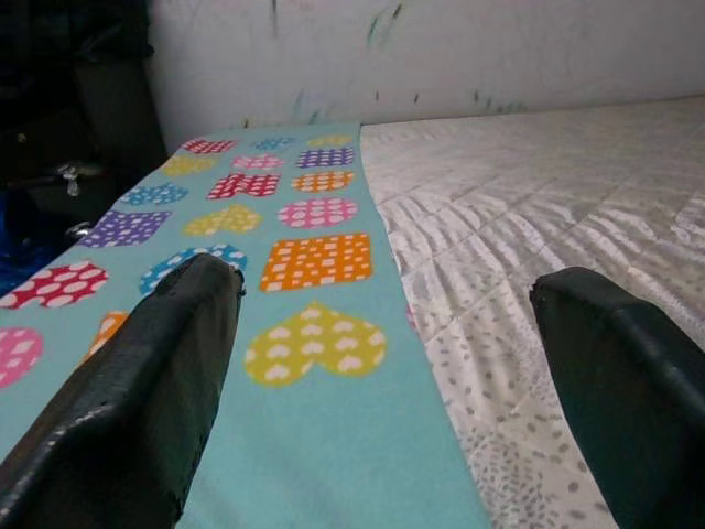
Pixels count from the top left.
Given point (220, 169) and point (246, 507), the farther one from the lens is point (220, 169).
The z-distance from the camera to point (377, 330) is 16.7 inches.
Point (381, 29) is at a depth of 50.0 inches.
